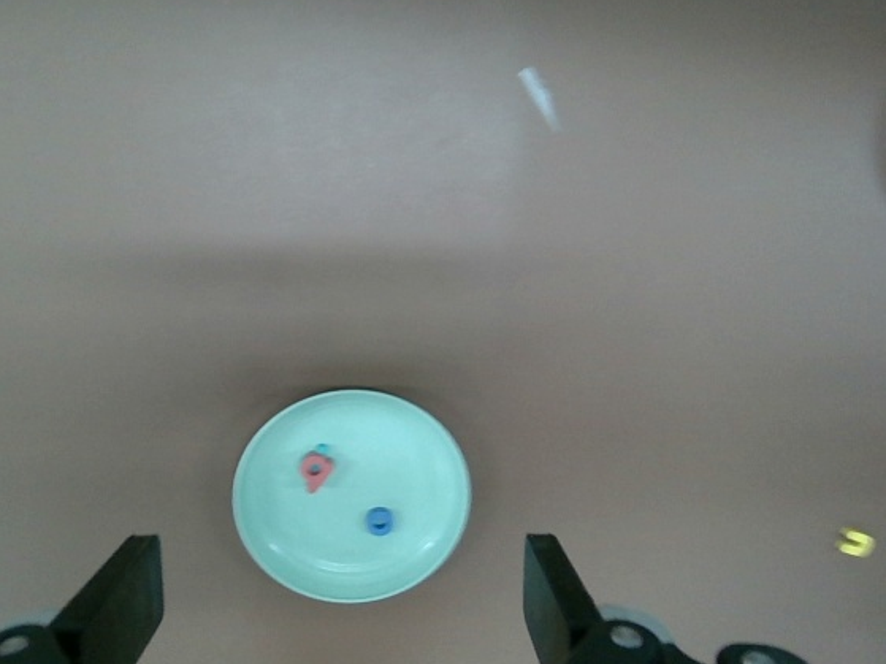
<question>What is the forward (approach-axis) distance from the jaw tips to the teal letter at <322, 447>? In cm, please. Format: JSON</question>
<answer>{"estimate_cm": 36.1}</answer>
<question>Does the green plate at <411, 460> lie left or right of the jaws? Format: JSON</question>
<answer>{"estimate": "right"}</answer>
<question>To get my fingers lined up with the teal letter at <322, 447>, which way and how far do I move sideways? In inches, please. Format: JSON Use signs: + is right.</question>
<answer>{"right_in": -1.7}</answer>
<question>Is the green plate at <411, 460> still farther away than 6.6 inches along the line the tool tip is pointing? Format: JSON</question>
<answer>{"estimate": true}</answer>
